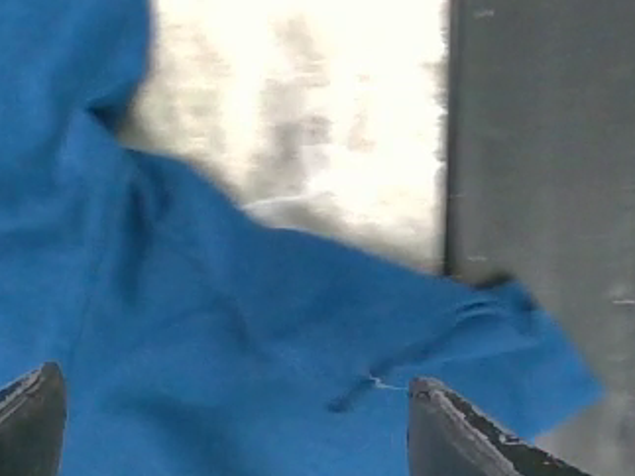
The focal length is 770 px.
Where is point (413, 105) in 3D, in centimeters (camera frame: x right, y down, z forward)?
(3.3, -4.6, 27.7)

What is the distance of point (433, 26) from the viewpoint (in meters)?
0.277

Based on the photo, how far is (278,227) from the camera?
276 mm

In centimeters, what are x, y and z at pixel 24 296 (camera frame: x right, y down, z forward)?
(-10.7, 2.1, 27.3)

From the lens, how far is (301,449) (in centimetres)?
27.2

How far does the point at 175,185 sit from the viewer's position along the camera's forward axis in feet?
0.899

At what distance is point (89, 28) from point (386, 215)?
12.5cm

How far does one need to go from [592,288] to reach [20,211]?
0.204m

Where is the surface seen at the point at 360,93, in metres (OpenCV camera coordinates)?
(0.015, -0.050, 0.277)

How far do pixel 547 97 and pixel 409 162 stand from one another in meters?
0.052

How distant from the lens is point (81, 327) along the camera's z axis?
0.895 feet

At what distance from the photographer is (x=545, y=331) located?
0.269m

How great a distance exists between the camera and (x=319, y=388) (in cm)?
27.1

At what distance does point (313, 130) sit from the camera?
277 millimetres

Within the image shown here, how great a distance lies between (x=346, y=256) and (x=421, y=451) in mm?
143

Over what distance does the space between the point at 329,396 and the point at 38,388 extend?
156 millimetres

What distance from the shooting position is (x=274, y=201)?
27.6cm

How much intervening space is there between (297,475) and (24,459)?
16.7 centimetres
